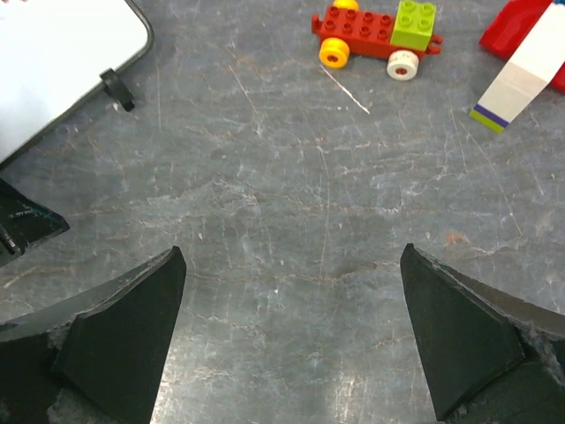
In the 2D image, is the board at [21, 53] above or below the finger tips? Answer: above
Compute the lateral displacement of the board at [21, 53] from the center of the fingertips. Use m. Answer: left by 0.225
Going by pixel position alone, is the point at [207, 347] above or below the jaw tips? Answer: below
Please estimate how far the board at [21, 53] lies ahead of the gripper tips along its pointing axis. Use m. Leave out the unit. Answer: 0.217
